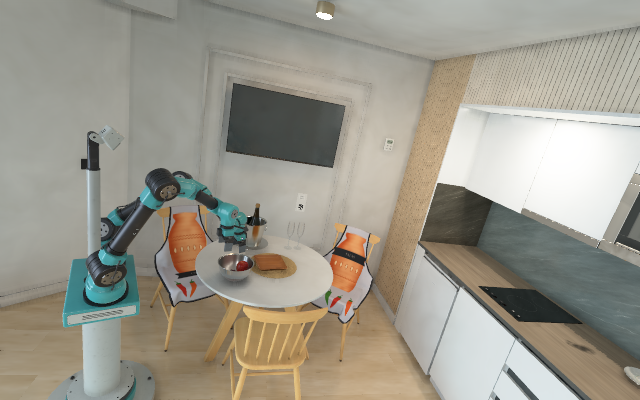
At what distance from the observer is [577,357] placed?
1.630m

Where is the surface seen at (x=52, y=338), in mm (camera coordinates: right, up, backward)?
(-1846, -956, -2195)

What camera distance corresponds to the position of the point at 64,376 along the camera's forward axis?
195.4 cm

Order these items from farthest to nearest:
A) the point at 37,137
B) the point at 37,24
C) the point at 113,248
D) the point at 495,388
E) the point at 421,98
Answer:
the point at 421,98
the point at 37,137
the point at 37,24
the point at 495,388
the point at 113,248

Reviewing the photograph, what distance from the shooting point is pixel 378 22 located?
6.902ft

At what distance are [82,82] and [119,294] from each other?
5.672 ft

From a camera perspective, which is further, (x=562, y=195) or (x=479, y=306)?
(x=479, y=306)

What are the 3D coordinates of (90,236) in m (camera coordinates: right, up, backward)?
(-1.085, -0.173, -1.504)

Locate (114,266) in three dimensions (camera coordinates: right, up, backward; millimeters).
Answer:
(-880, -285, -1363)

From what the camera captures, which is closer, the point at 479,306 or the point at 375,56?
the point at 479,306

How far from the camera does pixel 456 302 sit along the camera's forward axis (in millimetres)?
2266

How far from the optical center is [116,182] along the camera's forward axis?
2.697 meters

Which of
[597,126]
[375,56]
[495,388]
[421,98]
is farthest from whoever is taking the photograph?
[421,98]

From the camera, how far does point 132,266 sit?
5.796 feet

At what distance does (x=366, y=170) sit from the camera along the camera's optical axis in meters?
3.156

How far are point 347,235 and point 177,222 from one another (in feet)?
4.706

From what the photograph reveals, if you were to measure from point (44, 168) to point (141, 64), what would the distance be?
1.044 metres

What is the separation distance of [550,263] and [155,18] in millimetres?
3425

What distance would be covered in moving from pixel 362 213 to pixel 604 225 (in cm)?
194.6

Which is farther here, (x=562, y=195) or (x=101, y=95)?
(x=101, y=95)

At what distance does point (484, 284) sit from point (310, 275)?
122.2 cm

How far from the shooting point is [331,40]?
8.910ft

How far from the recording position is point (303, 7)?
2.107 m
